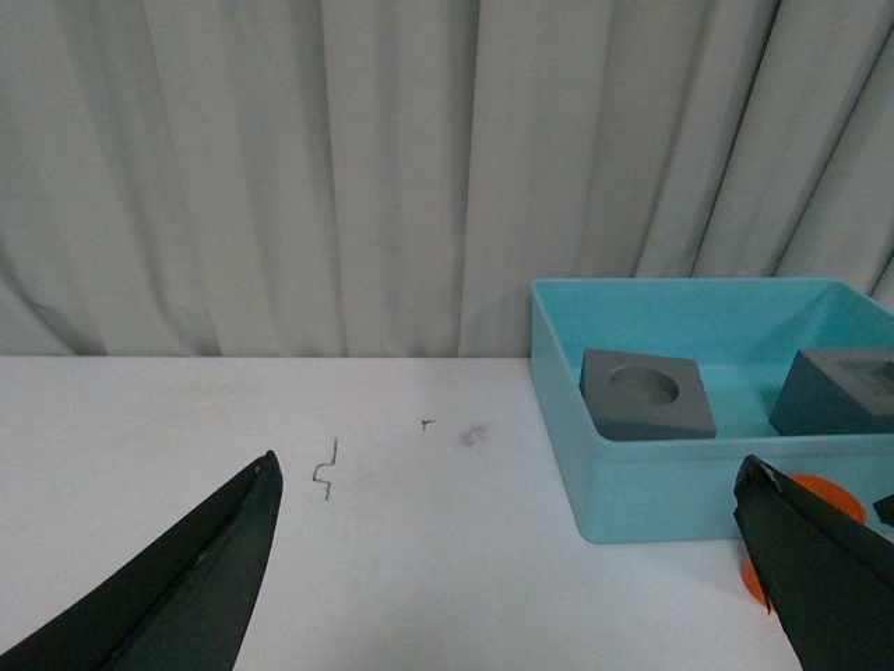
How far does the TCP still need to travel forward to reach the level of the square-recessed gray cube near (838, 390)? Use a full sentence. Projected onto the approach axis, the distance from the fingertips to the square-recessed gray cube near (838, 390) comes to 27.4 cm.
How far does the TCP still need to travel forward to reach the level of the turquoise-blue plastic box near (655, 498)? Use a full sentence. Projected onto the approach axis, the distance from the fingertips to the turquoise-blue plastic box comes to 19.0 cm.
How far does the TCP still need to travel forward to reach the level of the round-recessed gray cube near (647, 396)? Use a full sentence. Projected onto the approach axis, the distance from the fingertips to the round-recessed gray cube near (647, 396) comes to 27.4 cm.
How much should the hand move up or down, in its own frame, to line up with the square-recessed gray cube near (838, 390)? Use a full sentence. The TCP, moving up or down in the gripper's own frame to center on the square-recessed gray cube near (838, 390), needs to go 17.6 cm down.
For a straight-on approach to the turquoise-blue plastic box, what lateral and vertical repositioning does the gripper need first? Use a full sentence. Lining the jaws up with the turquoise-blue plastic box requires a translation of 13.0 cm right and 20.4 cm down.
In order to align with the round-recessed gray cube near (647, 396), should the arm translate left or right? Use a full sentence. Measured against the claw, the round-recessed gray cube near (647, 396) lies right.
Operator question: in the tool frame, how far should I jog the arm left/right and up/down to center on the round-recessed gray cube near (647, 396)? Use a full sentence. To line the gripper up with the round-recessed gray cube near (647, 396) in its own frame, it should move 14.6 cm right and 18.1 cm down.
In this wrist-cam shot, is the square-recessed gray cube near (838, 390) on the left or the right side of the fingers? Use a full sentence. In the photo, the square-recessed gray cube near (838, 390) is found to the right of the gripper.
